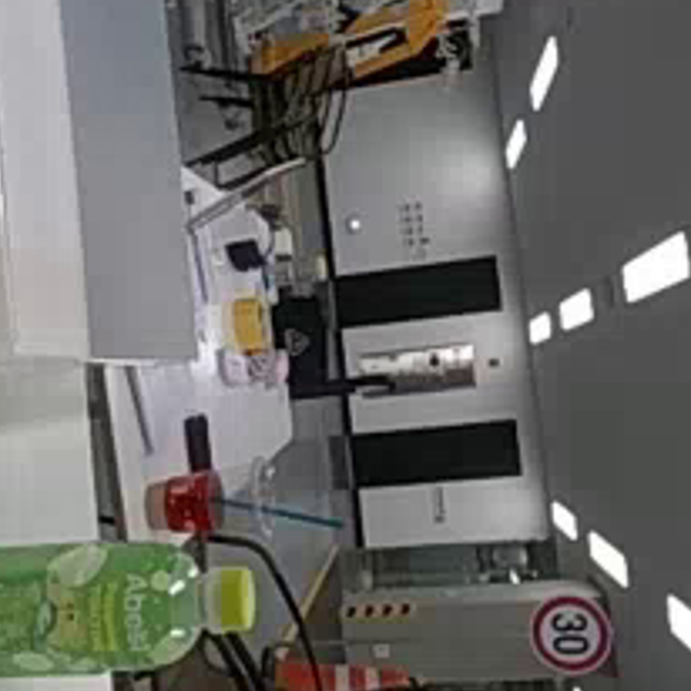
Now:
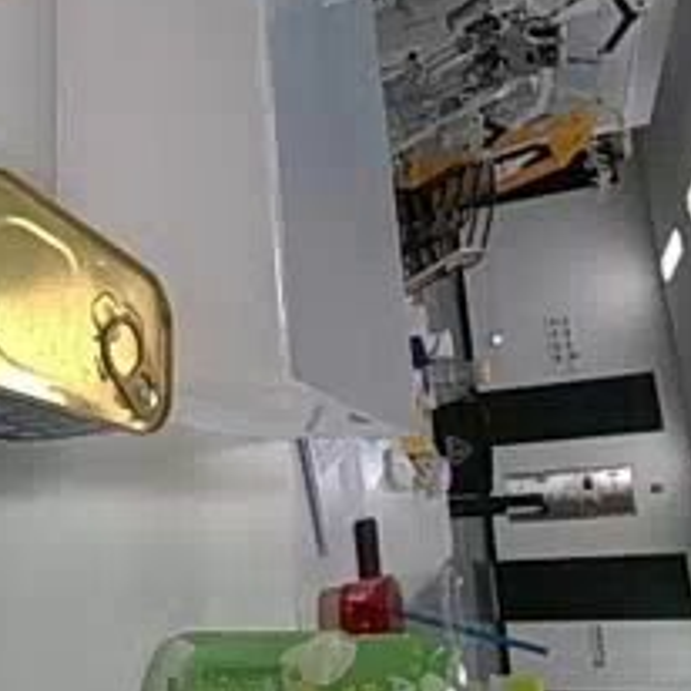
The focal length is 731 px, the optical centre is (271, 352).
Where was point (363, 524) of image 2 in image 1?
[193, 421]
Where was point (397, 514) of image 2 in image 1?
[231, 408]
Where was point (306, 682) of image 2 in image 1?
[63, 584]
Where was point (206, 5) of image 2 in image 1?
out of view
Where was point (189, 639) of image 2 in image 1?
out of view
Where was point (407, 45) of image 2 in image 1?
out of view
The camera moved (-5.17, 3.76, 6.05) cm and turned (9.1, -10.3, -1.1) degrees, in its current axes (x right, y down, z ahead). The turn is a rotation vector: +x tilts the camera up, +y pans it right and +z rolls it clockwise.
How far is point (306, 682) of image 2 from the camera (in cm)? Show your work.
Same point in image 1: (63, 584)
Lens distortion: small
Corrected for the turn = (63, 584) rotated by (-9.1, 10.3, 1.1) degrees = (185, 706)
Parallax in x = 185 − 306 = -121 px
Pixels from centre = 185 − 271 = -86 px
Depth = (focal length × move right − pixels from centre × move ahead) / parallax = (731 × (-5.17) − (-86) × 6.05) / (-121) = (-3779.27 − (-520.3)) / (-121) = -3258.97 / (-121) = 26.9 cm
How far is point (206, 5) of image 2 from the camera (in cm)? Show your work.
Same point in image 1: out of view, so can't triangulate
Depth ≈ 26.8 cm
